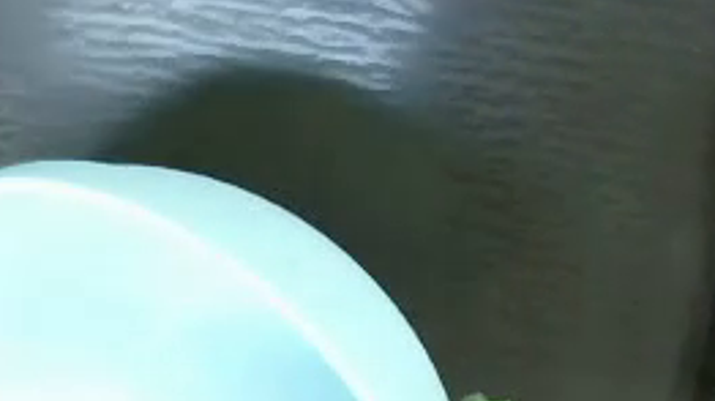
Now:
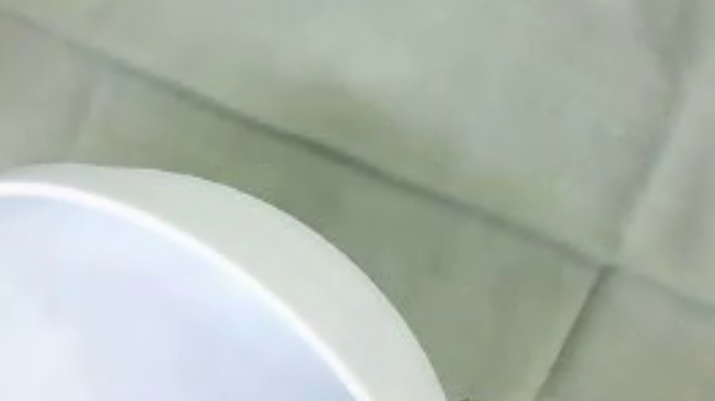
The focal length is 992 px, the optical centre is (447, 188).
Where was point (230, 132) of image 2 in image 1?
hidden
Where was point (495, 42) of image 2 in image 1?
hidden
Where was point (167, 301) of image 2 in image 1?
out of view
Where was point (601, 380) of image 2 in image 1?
out of view
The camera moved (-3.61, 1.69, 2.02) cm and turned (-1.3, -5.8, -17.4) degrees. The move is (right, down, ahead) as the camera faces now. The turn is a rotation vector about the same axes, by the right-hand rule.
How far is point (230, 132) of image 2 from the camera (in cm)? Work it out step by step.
Match in image 1: hidden, so can't triangulate
Depth by eye ≈ 19.3 cm
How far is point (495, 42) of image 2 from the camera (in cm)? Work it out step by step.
Match in image 1: hidden, so can't triangulate
Depth by eye ≈ 17.5 cm
